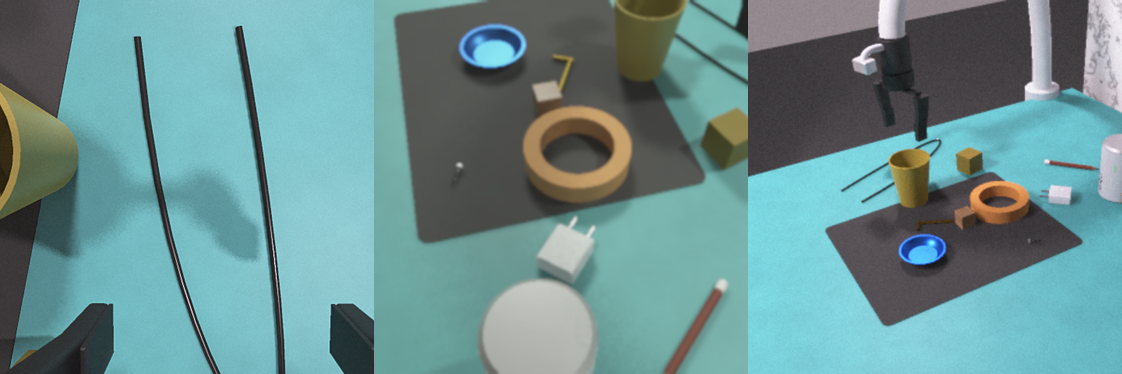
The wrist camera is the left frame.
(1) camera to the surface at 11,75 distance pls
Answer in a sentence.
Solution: The surface at 11,75 sits about 0.237 m away.
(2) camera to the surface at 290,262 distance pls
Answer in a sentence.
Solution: The surface at 290,262 sits about 0.233 m away.
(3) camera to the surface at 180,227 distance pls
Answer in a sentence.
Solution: The surface at 180,227 sits about 0.237 m away.
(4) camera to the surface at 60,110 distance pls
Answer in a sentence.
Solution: The surface at 60,110 sits about 0.237 m away.
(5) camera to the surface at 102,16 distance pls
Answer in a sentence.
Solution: The surface at 102,16 sits about 0.231 m away.
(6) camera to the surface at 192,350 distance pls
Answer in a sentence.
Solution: The surface at 192,350 sits about 0.243 m away.
